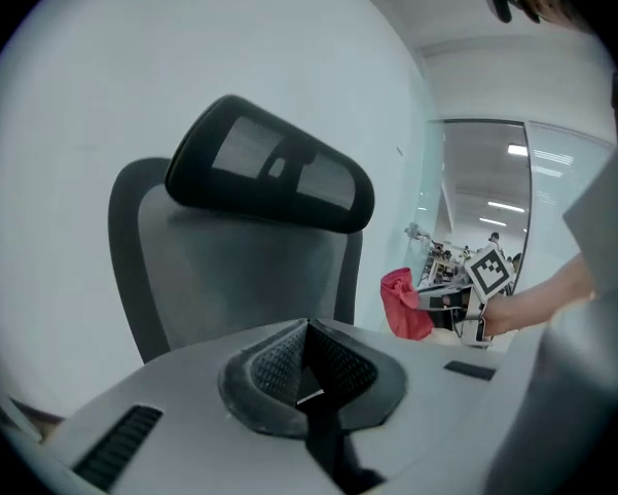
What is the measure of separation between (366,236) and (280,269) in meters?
0.46

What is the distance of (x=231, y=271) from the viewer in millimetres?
232

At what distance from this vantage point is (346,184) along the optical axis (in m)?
0.30

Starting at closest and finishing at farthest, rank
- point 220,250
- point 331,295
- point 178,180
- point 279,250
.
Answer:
point 178,180 < point 220,250 < point 279,250 < point 331,295

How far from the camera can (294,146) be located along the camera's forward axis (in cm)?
23.9

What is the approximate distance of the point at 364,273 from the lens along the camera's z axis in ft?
2.22

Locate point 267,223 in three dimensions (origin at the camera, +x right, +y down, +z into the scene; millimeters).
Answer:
(-72, -41, 263)

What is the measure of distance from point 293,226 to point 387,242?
0.65m

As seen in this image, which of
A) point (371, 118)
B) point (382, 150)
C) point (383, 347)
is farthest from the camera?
point (382, 150)

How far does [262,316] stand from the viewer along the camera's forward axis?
0.26 m

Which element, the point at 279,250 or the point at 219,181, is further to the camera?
the point at 279,250

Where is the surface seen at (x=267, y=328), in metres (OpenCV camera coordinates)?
(-0.026, 0.052, 0.091)

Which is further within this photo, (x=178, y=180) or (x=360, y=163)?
(x=360, y=163)

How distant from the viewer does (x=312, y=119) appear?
0.36 metres

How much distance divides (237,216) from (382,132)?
723mm

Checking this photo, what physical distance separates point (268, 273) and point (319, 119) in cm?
43.7

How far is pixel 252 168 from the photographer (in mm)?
195

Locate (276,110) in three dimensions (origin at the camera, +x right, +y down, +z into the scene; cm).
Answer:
(-7.8, -32.9, 29.4)

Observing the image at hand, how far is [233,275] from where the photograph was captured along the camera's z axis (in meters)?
0.23

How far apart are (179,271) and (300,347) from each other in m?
0.20

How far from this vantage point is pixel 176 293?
0.584ft

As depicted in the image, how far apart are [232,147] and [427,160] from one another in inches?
51.86

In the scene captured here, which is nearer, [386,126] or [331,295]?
[331,295]
